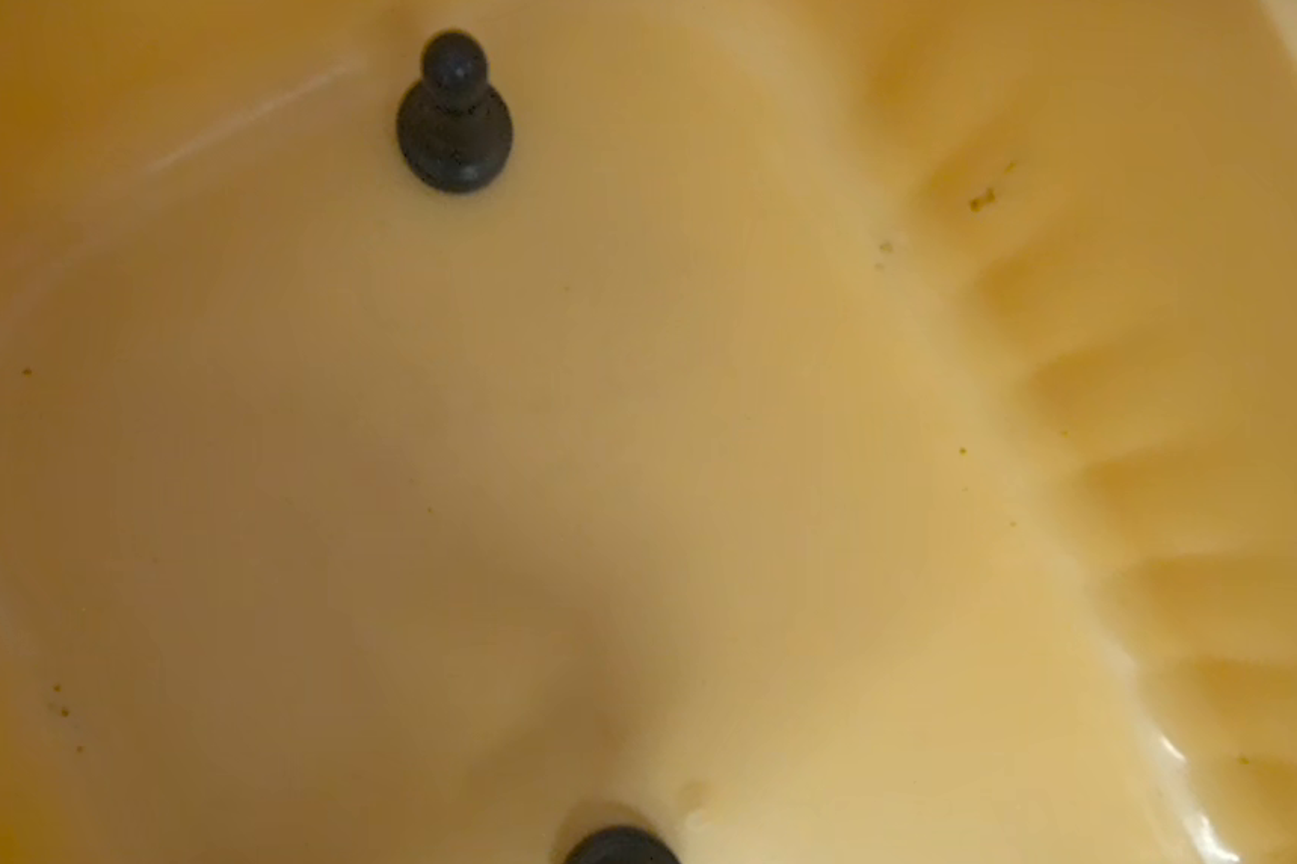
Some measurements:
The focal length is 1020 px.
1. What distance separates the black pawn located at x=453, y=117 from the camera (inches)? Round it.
5 inches or so.
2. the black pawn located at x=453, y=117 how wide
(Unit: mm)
Something like 15 millimetres.
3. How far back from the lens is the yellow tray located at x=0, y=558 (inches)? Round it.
Its depth is about 5 inches.
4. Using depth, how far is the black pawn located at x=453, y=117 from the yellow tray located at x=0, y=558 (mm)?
Close to 78 millimetres.
